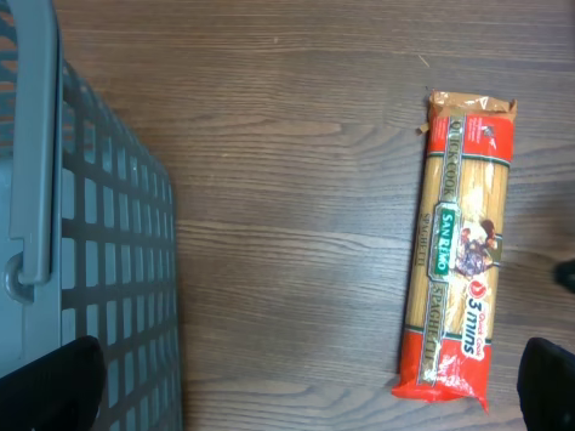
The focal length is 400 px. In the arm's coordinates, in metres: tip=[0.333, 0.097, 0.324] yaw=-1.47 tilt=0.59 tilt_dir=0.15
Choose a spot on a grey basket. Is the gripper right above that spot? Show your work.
Grey basket: pixel (46, 207)
Where the gripper would land: (315, 294)
Error right in the image ~ -0.112 m
Error up in the image ~ 0.047 m
Image right, in the arm's axes = (cos(yaw), sin(yaw)) = (cos(-1.47), sin(-1.47)) = (0.101, -0.995)
Image up, in the arm's axes = (-sin(yaw), cos(yaw)) = (0.995, 0.101)
Move = error right * image right + error up * image up = -0.112 * (0.101, -0.995) + 0.047 * (0.995, 0.101) = (0.035, 0.116) m
New position = tip + move = (0.333, 0.097) + (0.035, 0.116) = (0.368, 0.213) m
Distance to move = sqrt(0.035**2 + 0.116**2) = 0.121 m
Lined up (within 0.02 m)? 0.121 >= 0.02, so no
